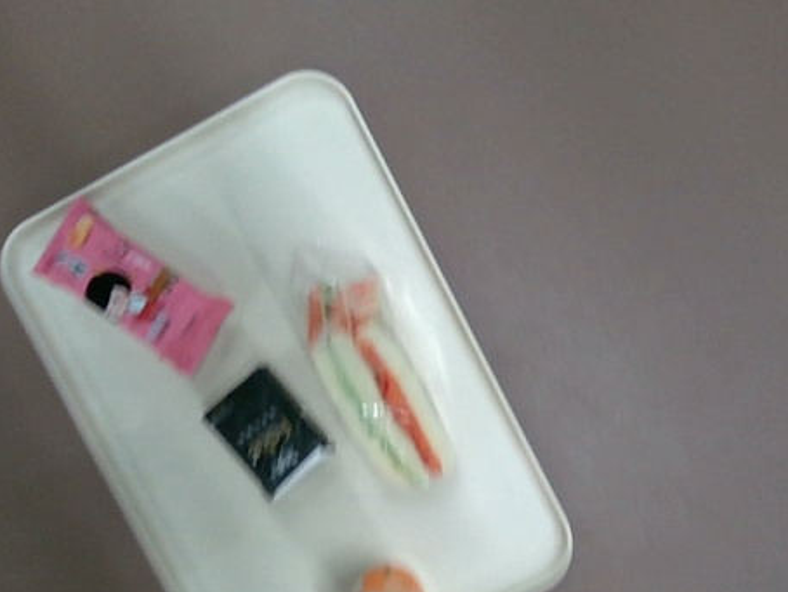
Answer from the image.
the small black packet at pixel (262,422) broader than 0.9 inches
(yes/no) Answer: yes
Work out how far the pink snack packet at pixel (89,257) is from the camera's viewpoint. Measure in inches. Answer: 16.5 inches
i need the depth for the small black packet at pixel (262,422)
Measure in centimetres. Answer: 43.4 centimetres
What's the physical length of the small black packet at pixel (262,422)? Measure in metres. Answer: 0.071 metres
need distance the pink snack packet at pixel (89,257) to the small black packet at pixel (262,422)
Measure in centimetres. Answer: 15.1 centimetres
